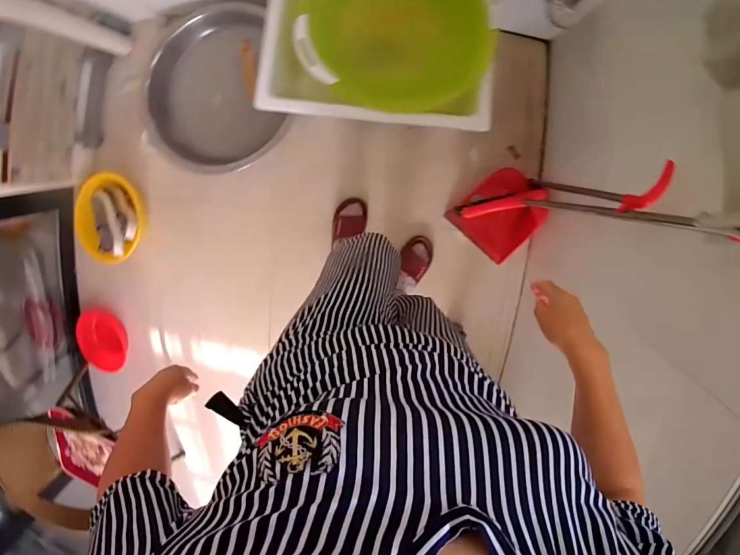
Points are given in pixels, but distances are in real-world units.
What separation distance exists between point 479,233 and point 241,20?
0.99 meters

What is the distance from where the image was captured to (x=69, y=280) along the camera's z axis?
131.5 centimetres

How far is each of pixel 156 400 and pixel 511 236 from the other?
1078mm

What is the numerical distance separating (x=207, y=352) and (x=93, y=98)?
1.05m

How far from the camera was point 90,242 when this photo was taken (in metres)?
1.16

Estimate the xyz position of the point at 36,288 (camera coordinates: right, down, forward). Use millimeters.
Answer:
(-1430, 70, 1301)

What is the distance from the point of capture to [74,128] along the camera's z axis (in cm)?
102.3

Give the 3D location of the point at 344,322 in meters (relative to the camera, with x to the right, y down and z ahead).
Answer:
(-0.036, 0.064, 0.576)

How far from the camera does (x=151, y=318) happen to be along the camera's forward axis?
1389mm

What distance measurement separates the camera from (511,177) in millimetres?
1114

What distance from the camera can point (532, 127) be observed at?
3.768 feet

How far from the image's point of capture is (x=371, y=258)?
2.497 ft

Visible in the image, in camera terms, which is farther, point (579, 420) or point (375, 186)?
point (375, 186)

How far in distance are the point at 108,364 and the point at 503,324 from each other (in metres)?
1.59

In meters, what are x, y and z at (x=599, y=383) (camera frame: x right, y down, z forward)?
(0.262, 0.124, 0.396)

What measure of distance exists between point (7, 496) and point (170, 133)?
5.029ft

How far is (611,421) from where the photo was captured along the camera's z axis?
36.8cm

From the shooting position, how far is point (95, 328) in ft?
4.62

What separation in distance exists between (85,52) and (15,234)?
2.791 ft
